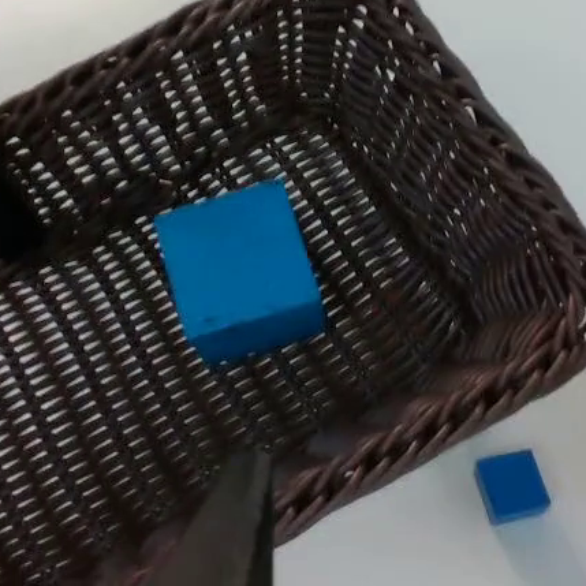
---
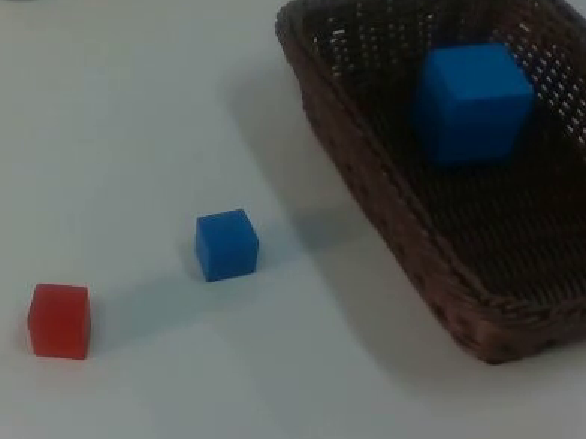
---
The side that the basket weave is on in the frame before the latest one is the left.
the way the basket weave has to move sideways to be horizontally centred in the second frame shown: left.
